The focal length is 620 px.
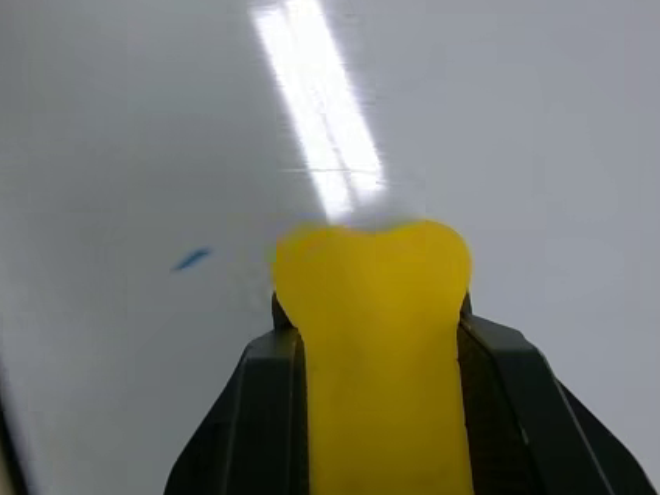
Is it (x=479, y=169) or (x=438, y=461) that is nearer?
(x=438, y=461)

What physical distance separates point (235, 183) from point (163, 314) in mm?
31

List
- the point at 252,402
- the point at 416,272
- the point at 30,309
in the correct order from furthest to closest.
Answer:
the point at 30,309
the point at 416,272
the point at 252,402

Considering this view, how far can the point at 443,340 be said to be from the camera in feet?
0.290

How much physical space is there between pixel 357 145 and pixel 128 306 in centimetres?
6.0

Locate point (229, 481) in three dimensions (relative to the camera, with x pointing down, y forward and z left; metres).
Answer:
(0.024, 0.061, 0.010)

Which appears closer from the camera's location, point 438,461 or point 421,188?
point 438,461

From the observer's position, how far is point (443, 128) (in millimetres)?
138

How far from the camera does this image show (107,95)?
5.26 inches

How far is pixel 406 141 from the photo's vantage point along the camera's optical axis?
137 millimetres

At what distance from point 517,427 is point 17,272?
0.104 metres

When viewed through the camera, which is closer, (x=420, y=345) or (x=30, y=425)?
(x=420, y=345)

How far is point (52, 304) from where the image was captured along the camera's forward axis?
0.403ft

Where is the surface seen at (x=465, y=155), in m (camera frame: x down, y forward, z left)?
(-0.020, 0.137, -0.030)

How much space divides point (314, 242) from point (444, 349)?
0.085 feet

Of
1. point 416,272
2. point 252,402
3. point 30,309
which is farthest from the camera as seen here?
point 30,309

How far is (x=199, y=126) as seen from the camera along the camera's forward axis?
0.439 ft

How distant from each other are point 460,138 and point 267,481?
0.097m

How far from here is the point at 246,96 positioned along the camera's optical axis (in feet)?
0.447

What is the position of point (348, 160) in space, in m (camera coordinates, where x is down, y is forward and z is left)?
(-0.019, 0.135, -0.004)

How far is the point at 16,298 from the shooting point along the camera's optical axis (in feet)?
0.403

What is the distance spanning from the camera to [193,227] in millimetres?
129

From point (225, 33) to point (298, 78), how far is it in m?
0.019
